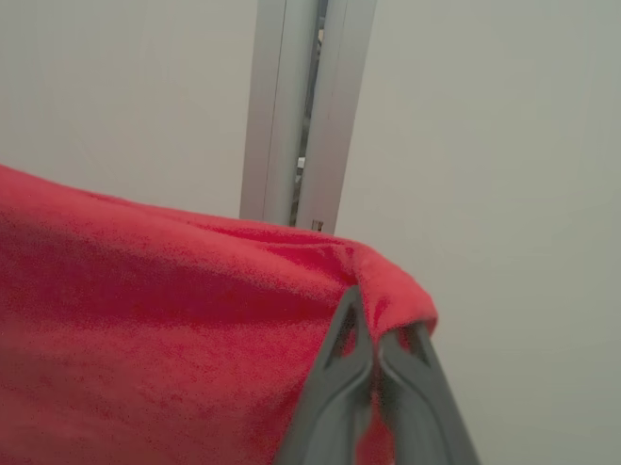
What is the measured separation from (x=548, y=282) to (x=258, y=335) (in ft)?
0.769

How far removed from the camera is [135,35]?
0.349 meters

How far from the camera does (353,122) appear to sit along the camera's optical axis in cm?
32.6

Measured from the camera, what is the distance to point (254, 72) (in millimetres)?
319

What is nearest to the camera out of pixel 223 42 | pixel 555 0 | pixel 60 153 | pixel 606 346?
pixel 555 0

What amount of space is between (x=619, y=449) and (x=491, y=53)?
0.288m

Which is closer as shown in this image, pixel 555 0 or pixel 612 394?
pixel 555 0

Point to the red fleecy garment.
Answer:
(49, 331)

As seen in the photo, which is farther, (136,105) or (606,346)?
(136,105)

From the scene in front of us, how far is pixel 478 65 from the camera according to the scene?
28.2 cm

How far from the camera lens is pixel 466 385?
1.079 feet

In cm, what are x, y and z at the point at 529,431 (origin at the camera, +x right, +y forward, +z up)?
(16.1, 31.9, -14.8)

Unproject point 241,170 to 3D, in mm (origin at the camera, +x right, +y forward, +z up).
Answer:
(-49, 347, 44)

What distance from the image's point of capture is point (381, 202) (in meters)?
0.326

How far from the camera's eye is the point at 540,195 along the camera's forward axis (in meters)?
0.284

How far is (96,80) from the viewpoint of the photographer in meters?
0.368

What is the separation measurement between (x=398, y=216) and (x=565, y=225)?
111 millimetres

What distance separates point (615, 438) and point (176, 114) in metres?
0.392
